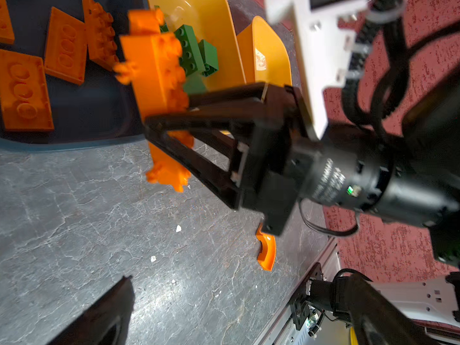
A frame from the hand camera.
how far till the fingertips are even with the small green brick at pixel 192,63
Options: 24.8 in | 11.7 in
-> 11.7 in
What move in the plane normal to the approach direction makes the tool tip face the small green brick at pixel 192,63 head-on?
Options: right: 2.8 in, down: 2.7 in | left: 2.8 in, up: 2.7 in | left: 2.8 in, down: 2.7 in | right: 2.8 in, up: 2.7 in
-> left: 2.8 in, up: 2.7 in
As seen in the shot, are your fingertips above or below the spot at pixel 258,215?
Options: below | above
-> below
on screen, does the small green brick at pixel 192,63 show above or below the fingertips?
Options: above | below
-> above
